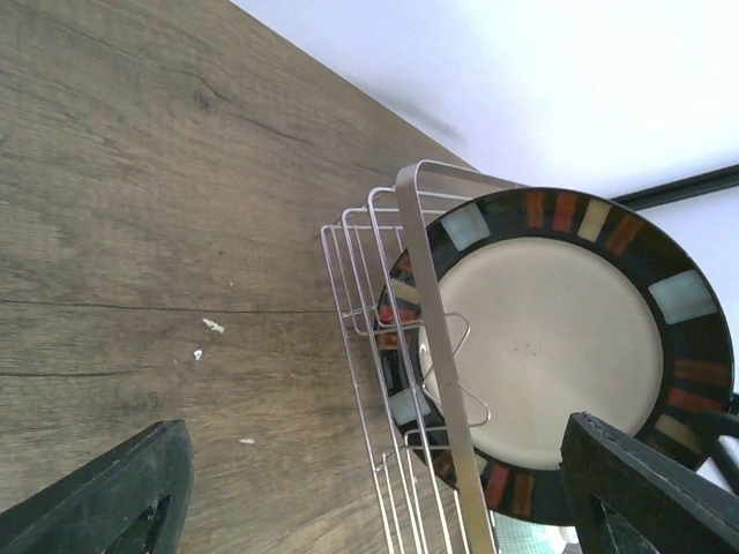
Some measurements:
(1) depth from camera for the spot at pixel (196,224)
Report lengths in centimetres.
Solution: About 26.7 centimetres.
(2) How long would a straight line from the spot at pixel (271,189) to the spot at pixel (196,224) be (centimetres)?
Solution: About 7.1 centimetres.
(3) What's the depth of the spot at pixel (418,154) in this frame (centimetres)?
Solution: About 51.6 centimetres.
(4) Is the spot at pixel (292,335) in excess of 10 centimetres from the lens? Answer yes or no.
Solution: Yes.
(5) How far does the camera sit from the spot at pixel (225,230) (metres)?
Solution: About 0.282 metres.
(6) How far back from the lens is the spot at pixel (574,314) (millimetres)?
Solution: About 303 millimetres.
